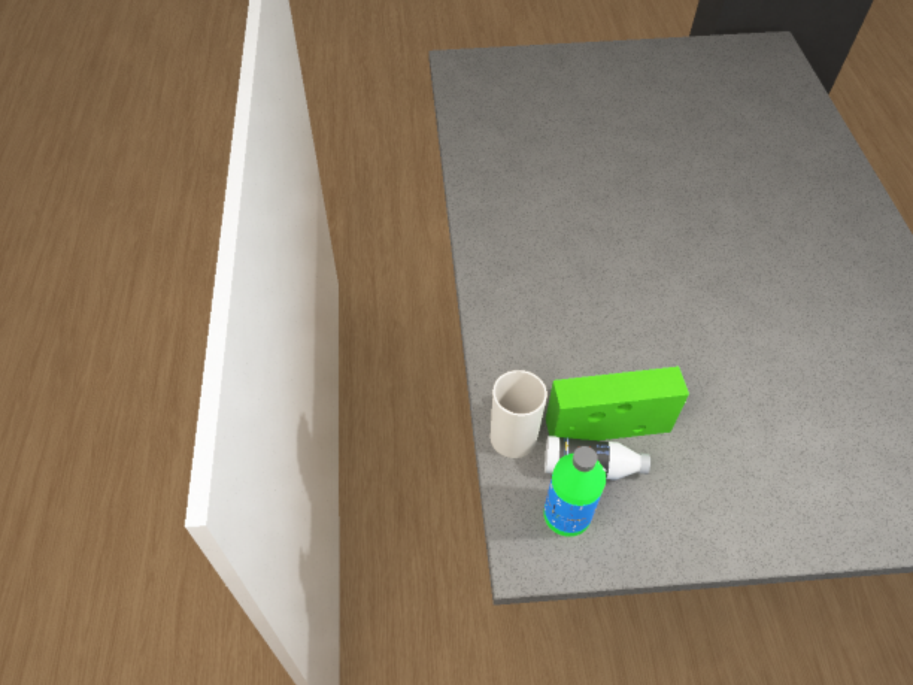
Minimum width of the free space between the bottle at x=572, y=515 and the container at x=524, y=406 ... 7.4 cm
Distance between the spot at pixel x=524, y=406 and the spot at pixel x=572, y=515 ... 19.9 cm
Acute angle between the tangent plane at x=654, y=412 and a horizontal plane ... 90°
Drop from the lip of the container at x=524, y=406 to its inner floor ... 12.5 cm
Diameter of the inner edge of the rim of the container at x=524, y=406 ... 7.0 cm
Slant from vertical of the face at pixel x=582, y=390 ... 90°
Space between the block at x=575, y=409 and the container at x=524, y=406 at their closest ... 1.8 cm
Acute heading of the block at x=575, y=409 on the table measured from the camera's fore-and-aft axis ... 81°
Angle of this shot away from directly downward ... 36°
